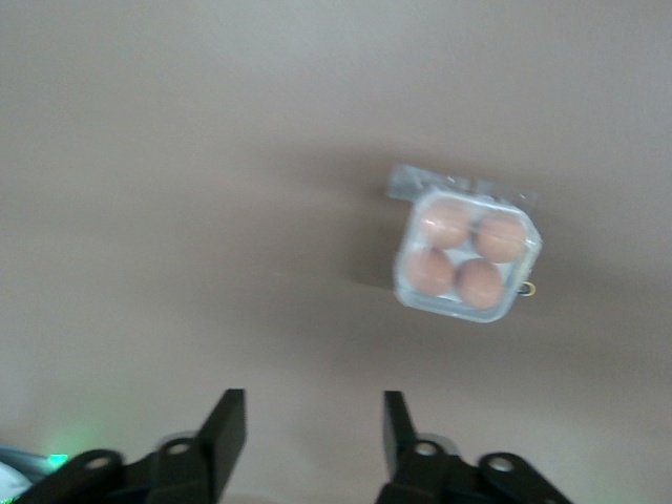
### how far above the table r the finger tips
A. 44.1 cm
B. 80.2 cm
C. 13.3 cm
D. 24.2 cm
D. 24.2 cm

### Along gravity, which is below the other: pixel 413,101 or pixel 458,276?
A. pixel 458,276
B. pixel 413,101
B. pixel 413,101

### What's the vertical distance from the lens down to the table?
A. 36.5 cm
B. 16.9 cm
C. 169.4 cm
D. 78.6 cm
A. 36.5 cm

